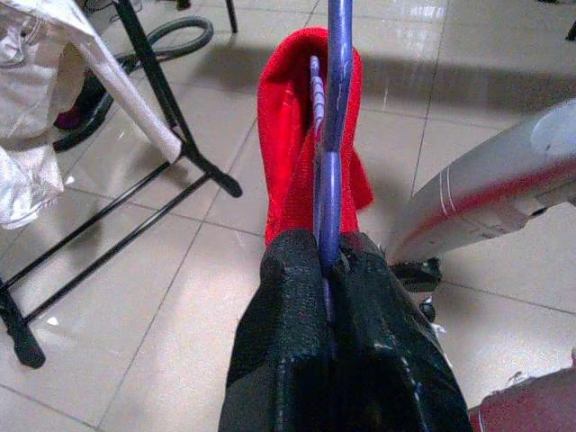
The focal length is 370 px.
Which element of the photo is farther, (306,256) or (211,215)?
(211,215)

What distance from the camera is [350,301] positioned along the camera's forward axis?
64 millimetres

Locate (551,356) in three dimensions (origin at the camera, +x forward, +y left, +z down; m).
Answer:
(0.767, -0.547, 0.292)

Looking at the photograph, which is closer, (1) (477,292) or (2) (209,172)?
(1) (477,292)

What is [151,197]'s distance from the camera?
3.653ft

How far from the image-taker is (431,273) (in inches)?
20.63

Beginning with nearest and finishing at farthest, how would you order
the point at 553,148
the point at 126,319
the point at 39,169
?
the point at 553,148 → the point at 39,169 → the point at 126,319

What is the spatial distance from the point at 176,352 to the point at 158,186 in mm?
509

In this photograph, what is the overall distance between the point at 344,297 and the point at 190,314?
0.914 metres

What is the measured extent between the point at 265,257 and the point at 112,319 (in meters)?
0.987

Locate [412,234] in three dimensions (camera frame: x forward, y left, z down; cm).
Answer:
(48.9, -16.3, 2.3)

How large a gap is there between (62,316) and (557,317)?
46.62 inches

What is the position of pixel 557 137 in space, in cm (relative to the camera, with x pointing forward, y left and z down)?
(30.8, -22.6, -6.8)

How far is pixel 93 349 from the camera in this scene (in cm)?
89.4

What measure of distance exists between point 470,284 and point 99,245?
983 millimetres

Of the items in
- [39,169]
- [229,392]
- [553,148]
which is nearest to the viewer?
[229,392]

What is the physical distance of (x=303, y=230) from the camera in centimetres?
8.2

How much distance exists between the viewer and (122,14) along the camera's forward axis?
76.7cm

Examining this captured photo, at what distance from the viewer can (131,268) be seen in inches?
39.08

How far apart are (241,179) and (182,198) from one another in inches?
7.24

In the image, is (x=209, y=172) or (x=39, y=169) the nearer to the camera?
(x=39, y=169)

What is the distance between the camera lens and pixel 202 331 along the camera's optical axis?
0.889 metres

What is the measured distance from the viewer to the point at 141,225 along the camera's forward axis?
3.449 ft
